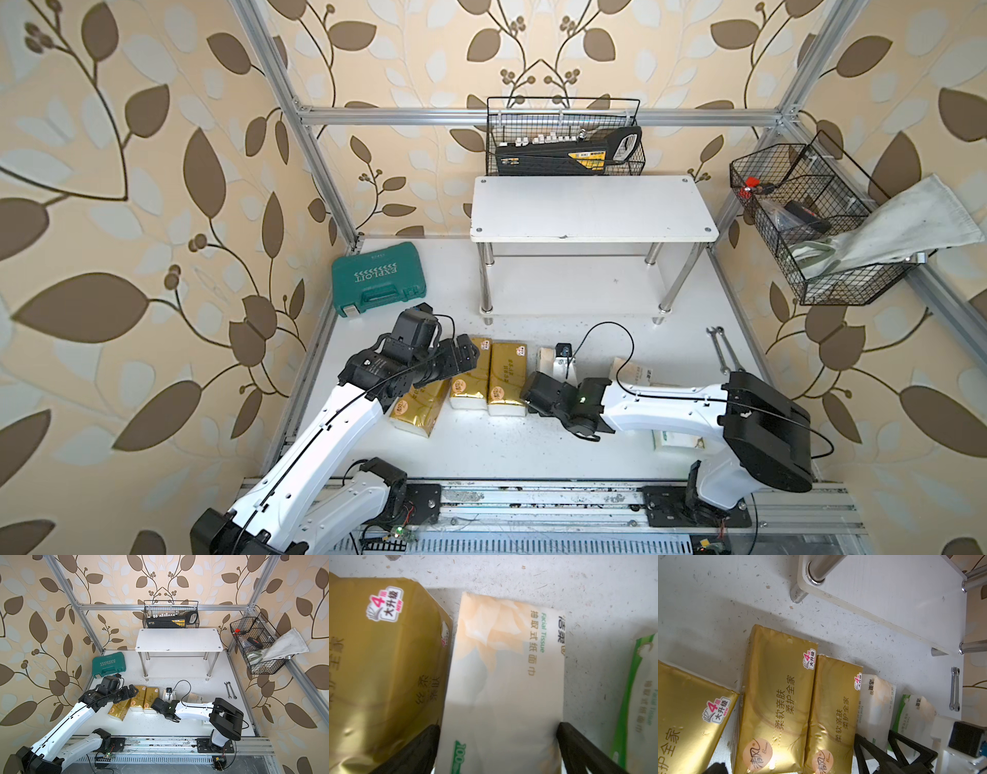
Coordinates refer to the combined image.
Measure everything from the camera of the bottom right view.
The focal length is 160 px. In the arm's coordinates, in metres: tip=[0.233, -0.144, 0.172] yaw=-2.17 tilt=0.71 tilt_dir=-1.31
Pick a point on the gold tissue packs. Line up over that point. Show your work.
Gold tissue packs: at (773, 699)
Where the gripper would land: (763, 735)
Error right in the image ~ 0.010 m
Error up in the image ~ 0.036 m
Image right, in the arm's axes = (cos(yaw), sin(yaw)) = (cos(-2.17), sin(-2.17)) = (-0.564, -0.826)
Image up, in the arm's axes = (-sin(yaw), cos(yaw)) = (0.826, -0.564)
Move = error right * image right + error up * image up = 0.010 * (-0.564, -0.826) + 0.036 * (0.826, -0.564) = (0.024, -0.029) m
Target = tip + move = (0.233, -0.144) + (0.024, -0.029) = (0.257, -0.173) m
Distance to move = sqrt(0.024**2 + (-0.029)**2) = 0.038 m
Lined up before moving (within 0.02 m)? 0.038 >= 0.02, so no
